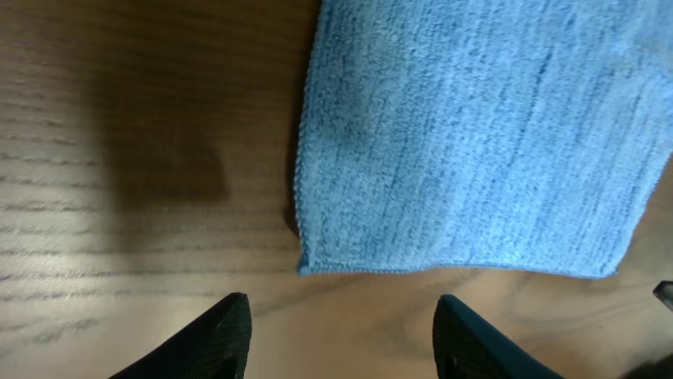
Prompt: Still short of the blue cloth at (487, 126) after the jaws advance 4 cm straight ahead? Write 1 for yes and 0 for no.
Response: 1

Prompt: Give me the side offset to the blue cloth, measured from the fingertips. Tell me briefly.
Response: My estimate is 7.4 cm right.

Prompt: How far is the blue cloth displaced vertically from the end effector's aim, in the end effector frame? Tell me briefly.
Response: Moving 2.6 cm up aligns it.

